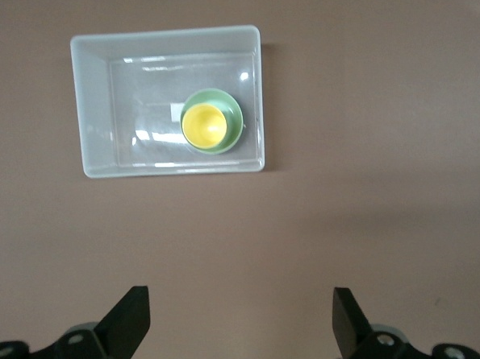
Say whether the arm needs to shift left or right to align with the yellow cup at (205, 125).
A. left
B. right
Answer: A
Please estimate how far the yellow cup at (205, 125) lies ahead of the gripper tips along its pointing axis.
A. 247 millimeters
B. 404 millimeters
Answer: B
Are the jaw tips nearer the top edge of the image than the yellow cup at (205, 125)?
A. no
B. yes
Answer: A
